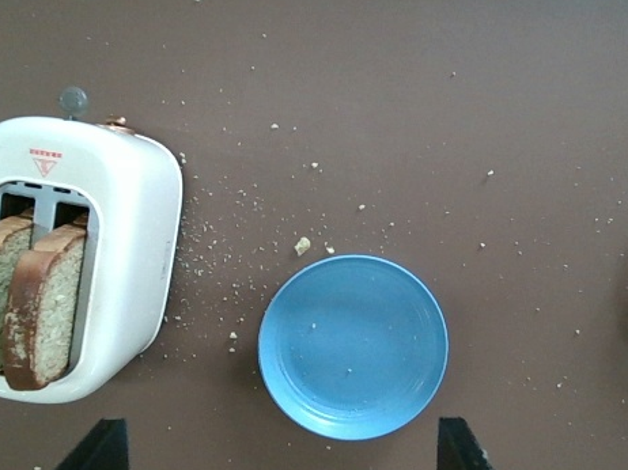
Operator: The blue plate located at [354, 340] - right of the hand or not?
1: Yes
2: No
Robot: 1
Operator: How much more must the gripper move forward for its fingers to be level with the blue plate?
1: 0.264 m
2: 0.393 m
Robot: 2
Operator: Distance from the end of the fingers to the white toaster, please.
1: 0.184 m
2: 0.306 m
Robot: 2
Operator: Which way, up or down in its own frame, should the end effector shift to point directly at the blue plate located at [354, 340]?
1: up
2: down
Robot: 2
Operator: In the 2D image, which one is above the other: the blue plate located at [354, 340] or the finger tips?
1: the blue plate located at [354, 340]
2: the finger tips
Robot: 1
